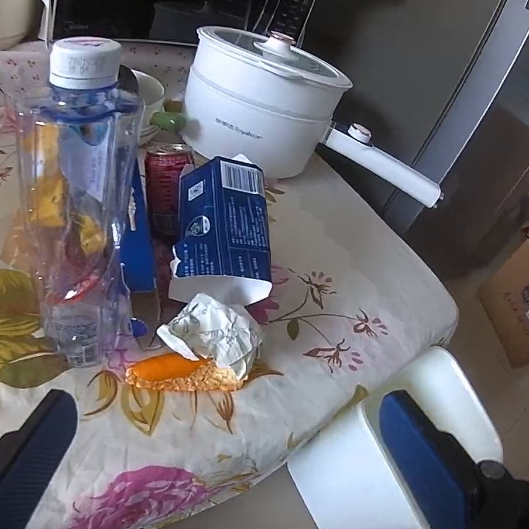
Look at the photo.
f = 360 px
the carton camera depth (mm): 268
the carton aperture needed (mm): 71
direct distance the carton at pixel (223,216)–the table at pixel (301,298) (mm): 149
